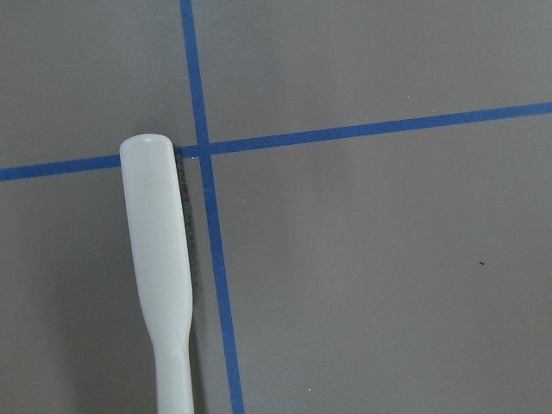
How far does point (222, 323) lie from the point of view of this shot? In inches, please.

13

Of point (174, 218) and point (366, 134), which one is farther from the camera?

point (366, 134)

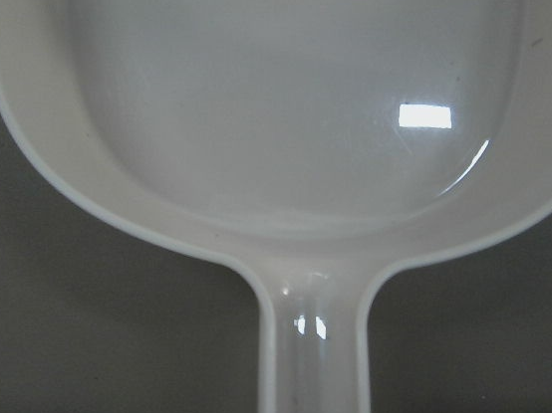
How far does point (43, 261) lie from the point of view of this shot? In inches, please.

8

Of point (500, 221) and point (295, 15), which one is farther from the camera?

point (295, 15)

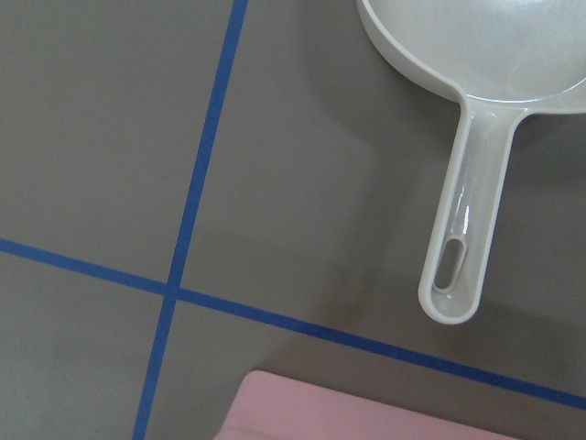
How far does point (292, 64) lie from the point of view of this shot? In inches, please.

12

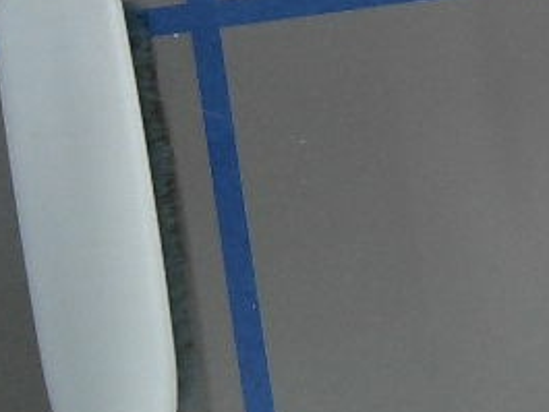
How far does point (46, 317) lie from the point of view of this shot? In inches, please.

12

